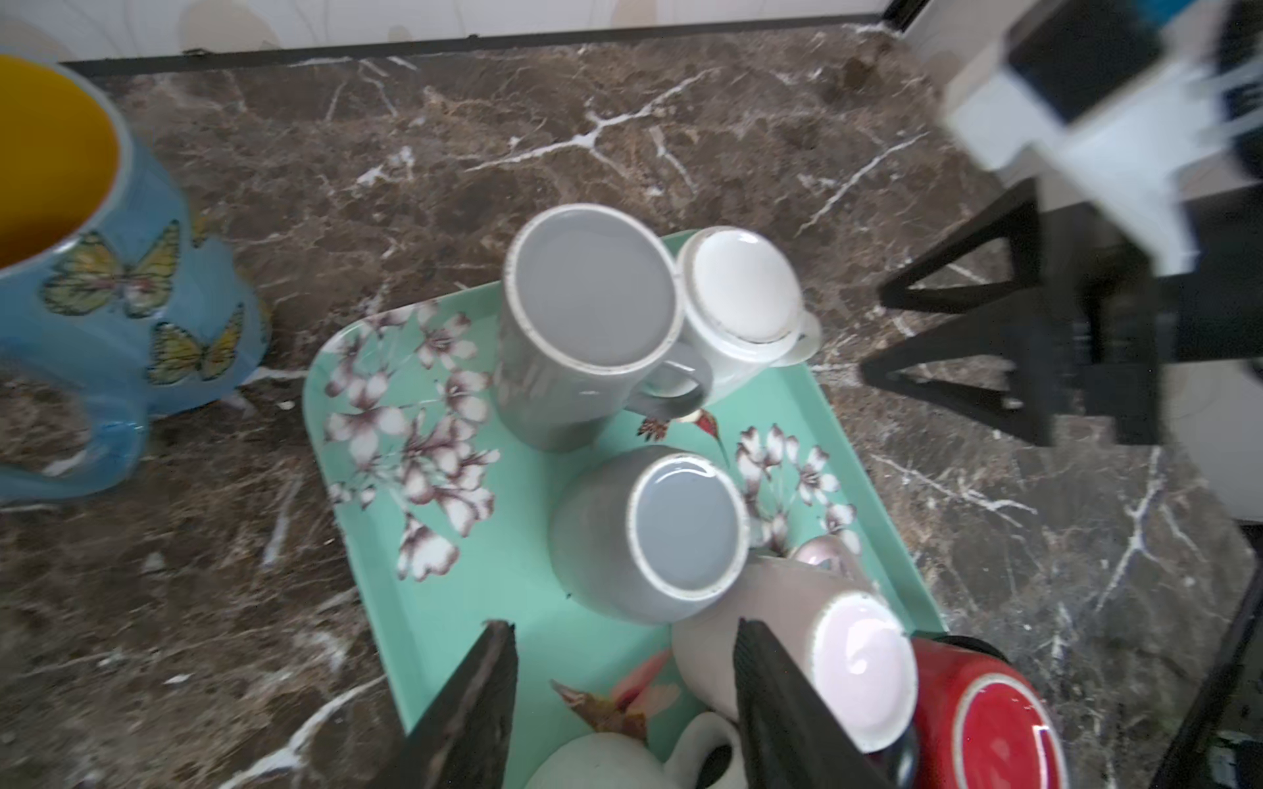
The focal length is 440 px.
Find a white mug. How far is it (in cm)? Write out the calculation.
Position in the image: (752, 330)
Opposite edges: (701, 230), (765, 369)
Apparent size = sqrt((765 - 701)^2 + (369 - 230)^2) = 153 px
Real size ≈ 8.1 cm
Depth = focal length * real size / apparent size = 440 * 8.1 / 153 = 23.3 cm
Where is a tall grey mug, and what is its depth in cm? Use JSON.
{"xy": [594, 288], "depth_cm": 18.0}
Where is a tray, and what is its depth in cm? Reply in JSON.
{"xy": [467, 540], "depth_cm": 23.9}
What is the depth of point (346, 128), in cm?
29.6
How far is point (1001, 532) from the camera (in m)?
0.363
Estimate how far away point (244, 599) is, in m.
0.208
